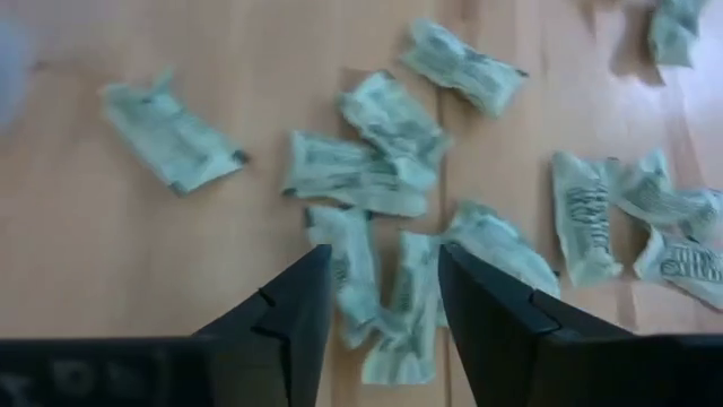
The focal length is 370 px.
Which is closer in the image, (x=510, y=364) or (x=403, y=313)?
(x=510, y=364)

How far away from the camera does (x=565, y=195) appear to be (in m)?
0.16

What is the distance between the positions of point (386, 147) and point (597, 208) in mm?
93

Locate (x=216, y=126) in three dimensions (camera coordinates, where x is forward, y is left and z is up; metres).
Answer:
(0.148, 0.057, 0.030)

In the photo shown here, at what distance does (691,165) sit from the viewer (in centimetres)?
17.7

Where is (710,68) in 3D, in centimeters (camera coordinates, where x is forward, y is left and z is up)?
(19.2, -18.5, 7.0)

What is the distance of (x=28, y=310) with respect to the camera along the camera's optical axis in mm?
125

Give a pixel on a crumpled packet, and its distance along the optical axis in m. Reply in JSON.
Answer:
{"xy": [353, 271], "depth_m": 0.131}

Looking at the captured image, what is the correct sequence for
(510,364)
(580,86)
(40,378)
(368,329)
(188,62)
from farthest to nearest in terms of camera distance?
(580,86), (188,62), (368,329), (510,364), (40,378)

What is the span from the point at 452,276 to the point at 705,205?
14.2cm

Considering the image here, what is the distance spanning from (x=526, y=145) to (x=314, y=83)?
0.324ft

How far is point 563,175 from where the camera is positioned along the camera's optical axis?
0.525 ft

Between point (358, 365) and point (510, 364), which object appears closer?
point (510, 364)

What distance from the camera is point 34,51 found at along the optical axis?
0.14 meters

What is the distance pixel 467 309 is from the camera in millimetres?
86

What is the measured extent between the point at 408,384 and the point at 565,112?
5.54 inches

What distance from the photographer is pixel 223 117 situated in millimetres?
149

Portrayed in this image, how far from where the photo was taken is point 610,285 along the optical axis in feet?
0.52
